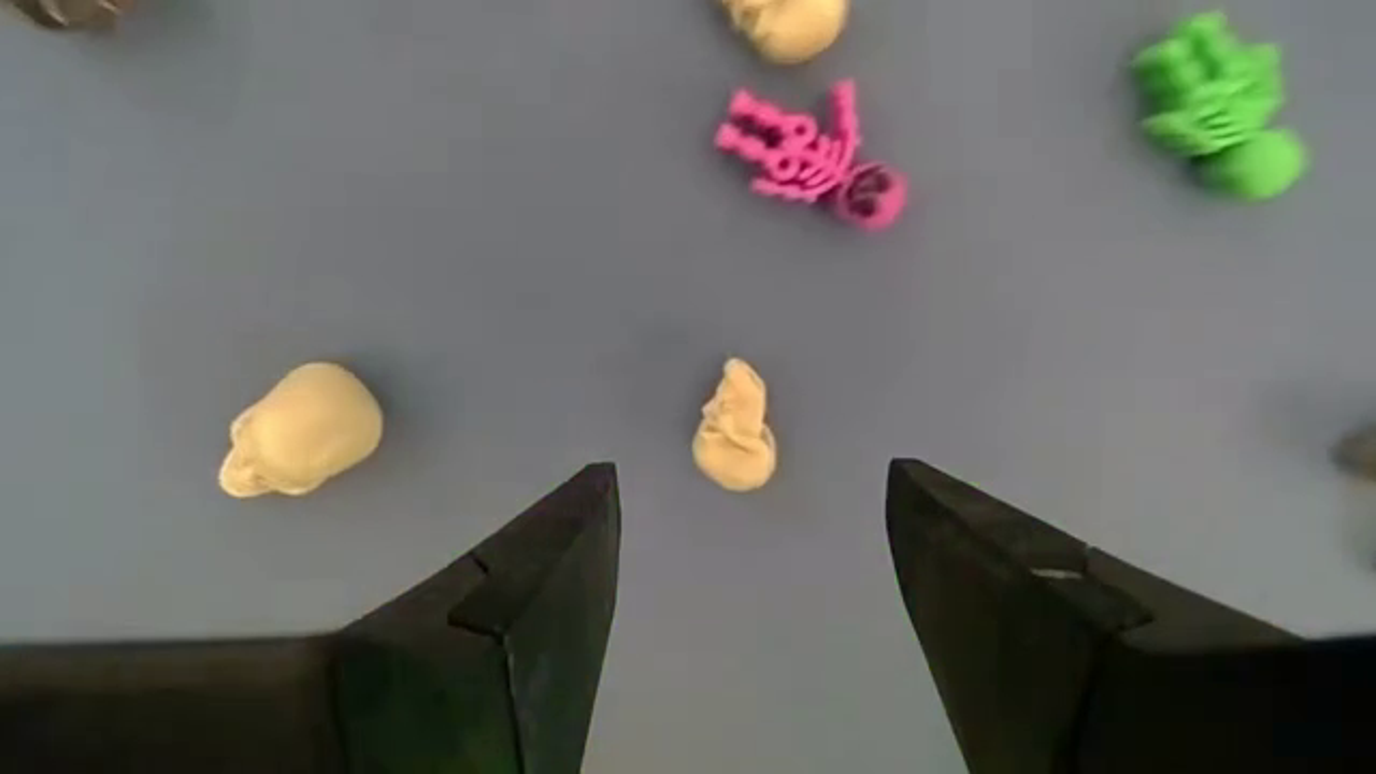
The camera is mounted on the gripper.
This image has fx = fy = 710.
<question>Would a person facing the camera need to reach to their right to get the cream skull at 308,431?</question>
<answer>yes</answer>
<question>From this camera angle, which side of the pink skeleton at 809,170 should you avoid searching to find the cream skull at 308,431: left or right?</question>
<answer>right</answer>
